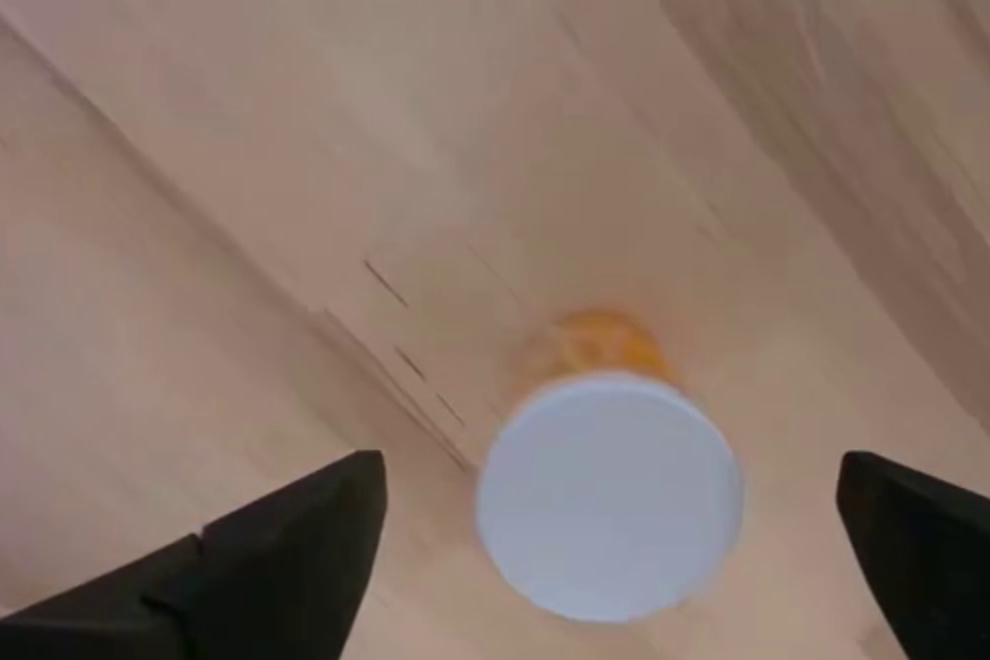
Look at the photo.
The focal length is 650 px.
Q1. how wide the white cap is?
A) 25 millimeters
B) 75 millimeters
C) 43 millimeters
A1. C) 43 millimeters

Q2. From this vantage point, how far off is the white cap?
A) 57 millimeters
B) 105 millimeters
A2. B) 105 millimeters

